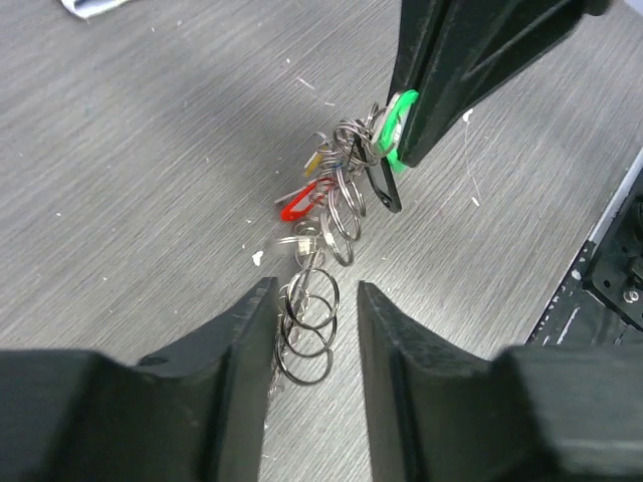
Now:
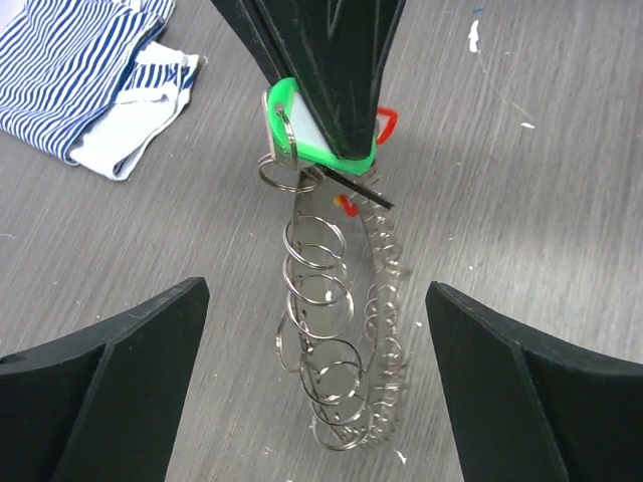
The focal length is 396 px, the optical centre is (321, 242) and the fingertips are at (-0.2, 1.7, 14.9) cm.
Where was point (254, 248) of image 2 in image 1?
[204, 174]
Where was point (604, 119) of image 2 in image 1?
[522, 227]
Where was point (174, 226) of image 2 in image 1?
[123, 104]
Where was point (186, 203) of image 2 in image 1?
[148, 88]
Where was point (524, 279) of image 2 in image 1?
[423, 317]
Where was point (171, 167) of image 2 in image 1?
[147, 40]
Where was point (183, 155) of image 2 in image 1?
[167, 37]
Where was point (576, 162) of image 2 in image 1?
[493, 247]
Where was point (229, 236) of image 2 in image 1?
[182, 148]
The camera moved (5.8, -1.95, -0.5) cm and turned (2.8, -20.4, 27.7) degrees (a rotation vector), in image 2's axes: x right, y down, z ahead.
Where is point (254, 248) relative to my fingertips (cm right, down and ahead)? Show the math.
Match in image 1: (204, 174)
Lens distortion: small
Without the rotation = (204, 174) rotated by (-2.8, 20.4, -27.7) degrees = (331, 222)
Shift in x = 331 − 254 = 77 px
Pixels from centre = 331 − 321 = 10 px
Depth = (focal length × move right − pixels from centre × move ahead) / shift = (396 × 5.8 − 10 × (-0.5)) / 77 = (2296.8 − (-5)) / 77 = 2301.8 / 77 = 29.9 cm
Right of the camera = (x − centre x) × depth / focal length = (254 − 321) × 29.9 / 396 = -5.1 cm
Down from the camera = (y − centre y) × depth / focal length = (248 − 242) × 29.9 / 396 = 0.5 cm
Offset = (right, down, depth) − fingertips = (-5.1, 0.5, 29.9) − (-0.2, 1.7, 14.9) = (-4.9, -1.2, 15.0) cm
If I closed now, would that point be between the fingertips? no
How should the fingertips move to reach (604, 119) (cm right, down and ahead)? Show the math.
Match in image 1: (522, 227)
Lens distortion: small
Without the rotation = (522, 227) rotated by (-2.8, 20.4, -27.7) degrees = (702, 86)
Shift in x = 702 − 604 = 98 px
Pixels from centre = 702 − 321 = 381 px
Depth = (focal length × move right − pixels from centre × move ahead) / shift = (396 × 5.8 − 381 × (-0.5)) / 98 = (2296.8 − (-190.5)) / 98 = 2487.3 / 98 = 25.4 cm
Right of the camera ≈ 18.4 cm
Down from the camera ≈ -8.0 cm
Offset = (right, down, depth) − fingertips = (18.4, -8.0, 25.4) − (-0.2, 1.7, 14.9) = (18.6, -9.7, 10.5) cm
If I closed now, would that point be between the fingertips? no
